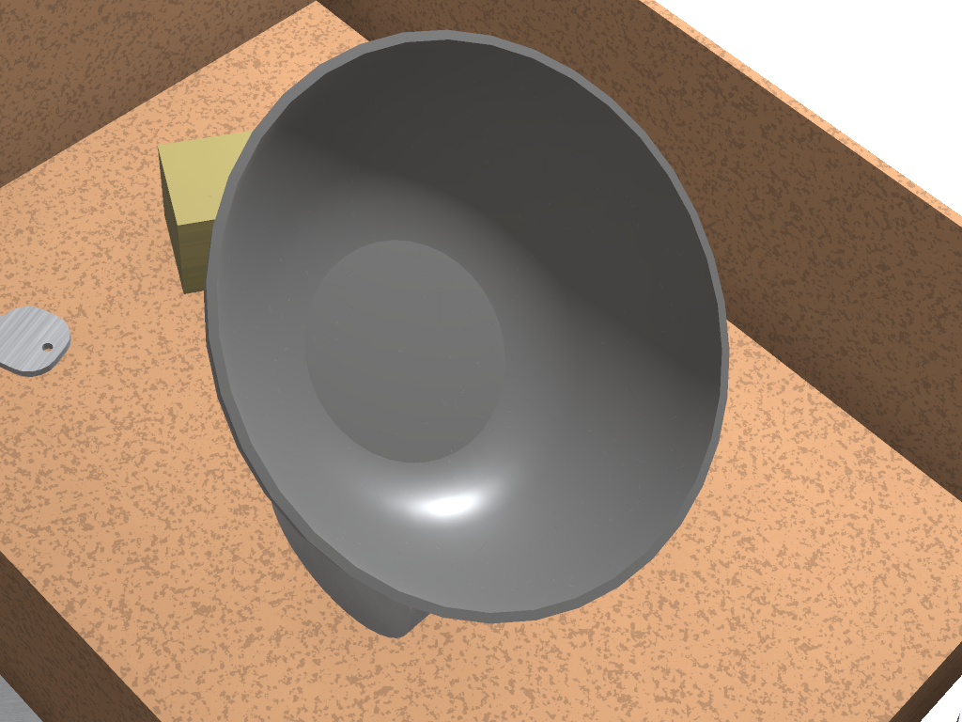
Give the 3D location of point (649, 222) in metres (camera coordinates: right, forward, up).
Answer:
(0.054, 0.538, 0.045)

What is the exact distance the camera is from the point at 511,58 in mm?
508

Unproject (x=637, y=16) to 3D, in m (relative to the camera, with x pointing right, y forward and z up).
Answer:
(0.056, 0.601, 0.124)

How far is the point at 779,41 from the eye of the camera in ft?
2.514

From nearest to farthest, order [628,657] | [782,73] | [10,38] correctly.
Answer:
[628,657]
[10,38]
[782,73]

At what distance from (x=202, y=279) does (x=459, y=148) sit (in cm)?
15.5

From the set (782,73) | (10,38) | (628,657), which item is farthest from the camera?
(782,73)

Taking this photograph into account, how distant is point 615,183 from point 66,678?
22.7cm

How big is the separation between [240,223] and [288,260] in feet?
0.111

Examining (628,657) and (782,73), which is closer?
(628,657)

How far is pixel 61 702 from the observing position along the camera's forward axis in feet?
1.652

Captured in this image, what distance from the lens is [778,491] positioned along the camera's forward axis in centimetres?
61.9

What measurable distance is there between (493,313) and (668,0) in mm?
287

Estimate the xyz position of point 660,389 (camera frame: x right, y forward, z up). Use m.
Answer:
(0.058, 0.537, -0.009)

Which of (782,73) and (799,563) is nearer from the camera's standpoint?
(799,563)

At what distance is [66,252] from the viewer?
655 millimetres

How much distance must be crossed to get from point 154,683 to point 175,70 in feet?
0.910

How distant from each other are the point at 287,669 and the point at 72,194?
0.745 feet

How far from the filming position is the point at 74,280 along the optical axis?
25.48 inches

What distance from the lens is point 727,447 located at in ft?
2.061

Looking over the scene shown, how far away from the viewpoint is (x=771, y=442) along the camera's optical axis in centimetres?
63.1

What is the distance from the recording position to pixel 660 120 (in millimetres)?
625
